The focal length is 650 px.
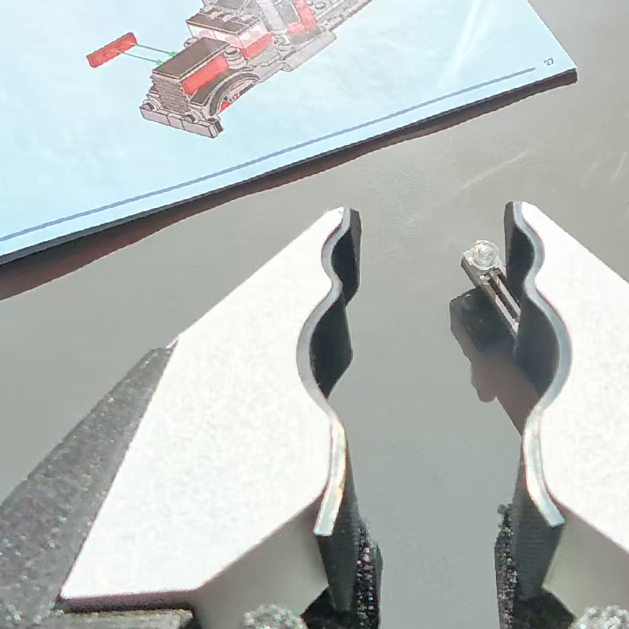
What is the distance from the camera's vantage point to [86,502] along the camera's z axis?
79 mm

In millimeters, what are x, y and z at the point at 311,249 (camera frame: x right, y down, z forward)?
(0, -12, 118)

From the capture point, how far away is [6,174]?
197mm

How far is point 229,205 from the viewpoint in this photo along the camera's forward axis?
7.56 inches

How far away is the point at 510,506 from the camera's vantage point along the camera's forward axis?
0.503 ft

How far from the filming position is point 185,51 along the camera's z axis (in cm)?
21.4

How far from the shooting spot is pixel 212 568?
0.228ft

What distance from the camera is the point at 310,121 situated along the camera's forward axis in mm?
201

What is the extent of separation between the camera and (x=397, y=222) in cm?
18.6

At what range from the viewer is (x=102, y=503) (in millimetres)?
78
